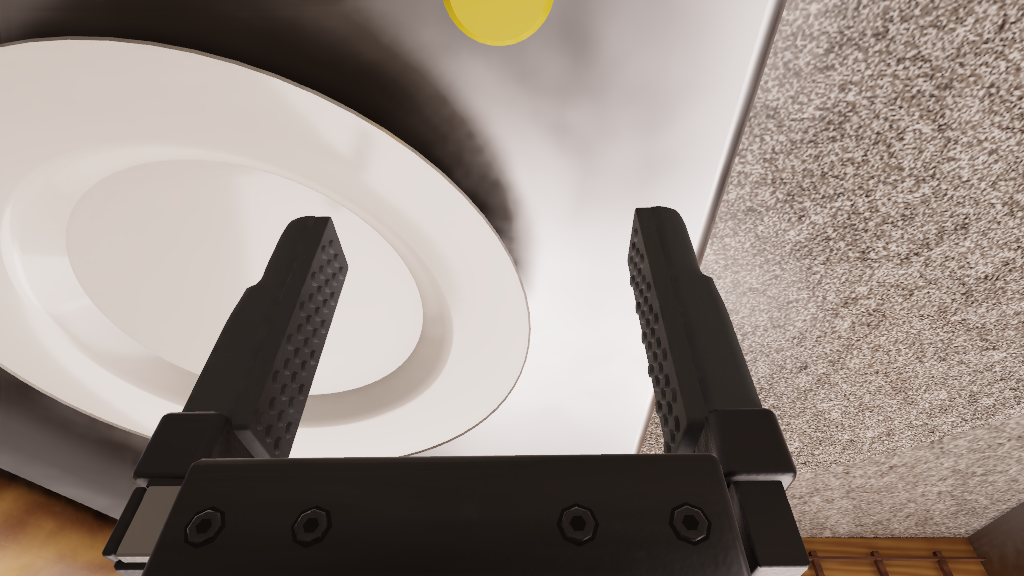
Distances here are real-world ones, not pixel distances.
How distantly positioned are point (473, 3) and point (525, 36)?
0.02 m

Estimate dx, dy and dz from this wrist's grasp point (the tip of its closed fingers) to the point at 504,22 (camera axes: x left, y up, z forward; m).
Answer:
(-0.004, 0.073, 0.044)

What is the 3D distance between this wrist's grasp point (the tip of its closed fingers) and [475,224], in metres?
0.09

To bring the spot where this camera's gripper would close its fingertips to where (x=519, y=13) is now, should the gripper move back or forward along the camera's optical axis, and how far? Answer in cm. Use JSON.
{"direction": "forward", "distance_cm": 4.2}

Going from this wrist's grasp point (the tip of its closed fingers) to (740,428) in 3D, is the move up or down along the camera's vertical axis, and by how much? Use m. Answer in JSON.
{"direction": "down", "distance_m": 0.033}

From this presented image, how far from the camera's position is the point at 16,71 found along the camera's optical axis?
6.82 inches

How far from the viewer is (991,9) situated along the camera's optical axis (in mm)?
1040

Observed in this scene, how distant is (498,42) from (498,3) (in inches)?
0.49

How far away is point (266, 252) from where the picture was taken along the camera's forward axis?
254 mm

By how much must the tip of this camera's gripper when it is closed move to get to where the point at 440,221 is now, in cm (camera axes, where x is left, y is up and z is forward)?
(2.2, 1.5, 8.8)

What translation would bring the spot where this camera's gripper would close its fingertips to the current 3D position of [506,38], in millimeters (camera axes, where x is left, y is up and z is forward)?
(-5, 70, 48)

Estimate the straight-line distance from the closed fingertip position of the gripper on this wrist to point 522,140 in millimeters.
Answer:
99

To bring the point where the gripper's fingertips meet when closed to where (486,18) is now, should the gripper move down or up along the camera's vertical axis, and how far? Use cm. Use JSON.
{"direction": "up", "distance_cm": 7.4}

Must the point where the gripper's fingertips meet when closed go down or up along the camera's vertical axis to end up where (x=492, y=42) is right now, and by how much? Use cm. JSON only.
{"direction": "up", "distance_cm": 6.9}

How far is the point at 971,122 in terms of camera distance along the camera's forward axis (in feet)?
3.97

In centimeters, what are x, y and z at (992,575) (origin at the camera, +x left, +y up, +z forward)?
(-249.6, -149.4, 281.8)

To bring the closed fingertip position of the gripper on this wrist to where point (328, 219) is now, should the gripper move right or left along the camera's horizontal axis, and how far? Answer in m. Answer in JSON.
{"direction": "left", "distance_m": 0.035}

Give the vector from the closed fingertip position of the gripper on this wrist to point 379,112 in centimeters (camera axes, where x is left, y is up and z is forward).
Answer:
(4.4, 5.5, 7.9)

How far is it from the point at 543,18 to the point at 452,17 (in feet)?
0.10

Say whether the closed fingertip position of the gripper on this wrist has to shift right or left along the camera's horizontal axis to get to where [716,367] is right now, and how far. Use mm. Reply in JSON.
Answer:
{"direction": "right", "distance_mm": 40}
